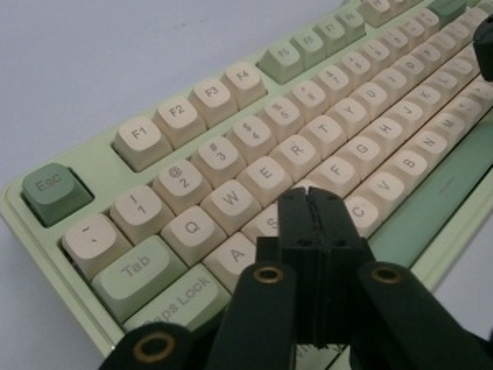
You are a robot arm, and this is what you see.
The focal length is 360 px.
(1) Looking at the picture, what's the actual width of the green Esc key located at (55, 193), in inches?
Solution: Width-wise, the green Esc key located at (55, 193) comes in at 0.7 inches.
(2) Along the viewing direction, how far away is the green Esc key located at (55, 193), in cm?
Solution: The green Esc key located at (55, 193) has a depth from the camera of 12.7 centimeters.
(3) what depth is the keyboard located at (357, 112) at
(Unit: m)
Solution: The keyboard located at (357, 112) is at a depth of 0.173 meters.
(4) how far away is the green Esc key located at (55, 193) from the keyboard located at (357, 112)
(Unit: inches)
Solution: Measured point to point, the keyboard located at (357, 112) and the green Esc key located at (55, 193) are 5.3 inches apart.
